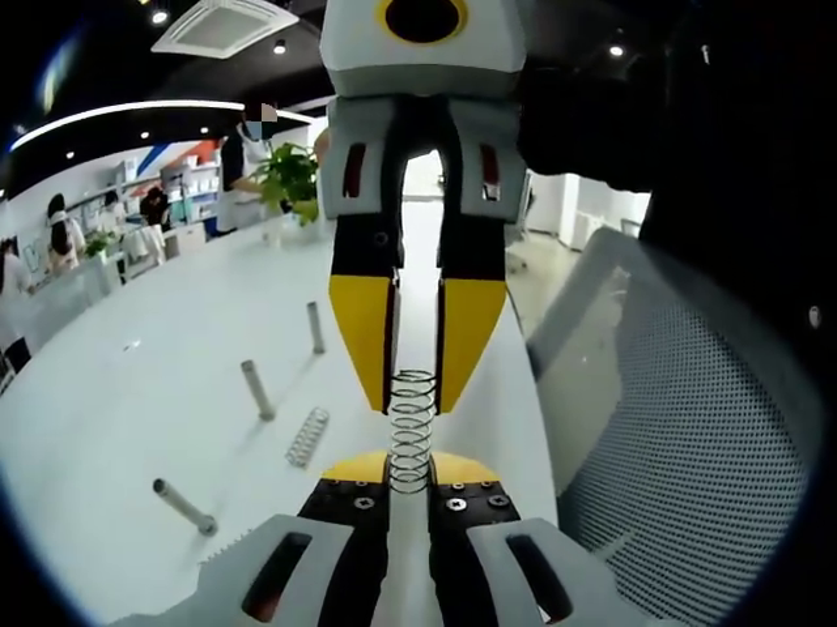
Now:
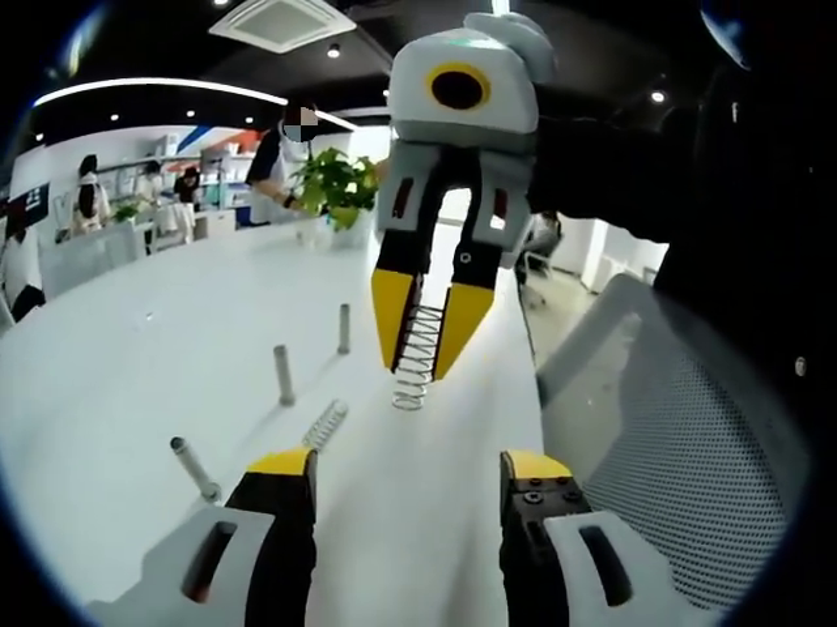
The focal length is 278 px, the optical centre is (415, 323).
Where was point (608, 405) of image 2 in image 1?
[607, 369]
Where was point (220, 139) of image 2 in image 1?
[177, 154]
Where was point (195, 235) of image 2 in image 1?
[167, 255]
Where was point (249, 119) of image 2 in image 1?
[204, 129]
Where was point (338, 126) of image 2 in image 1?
[293, 121]
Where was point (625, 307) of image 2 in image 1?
[612, 262]
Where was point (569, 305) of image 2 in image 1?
[550, 265]
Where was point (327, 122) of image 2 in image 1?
[283, 118]
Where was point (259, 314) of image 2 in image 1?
[231, 326]
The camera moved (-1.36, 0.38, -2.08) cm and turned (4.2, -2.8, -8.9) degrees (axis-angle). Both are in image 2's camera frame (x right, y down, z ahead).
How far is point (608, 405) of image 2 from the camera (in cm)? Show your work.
Match in image 1: (607, 369)
Lens distortion: too large to triangulate
Depth by eye ≈ 20.9 cm
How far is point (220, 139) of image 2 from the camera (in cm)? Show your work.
Match in image 1: (177, 154)
Lens distortion: too large to triangulate
Depth by eye ≈ 307.3 cm
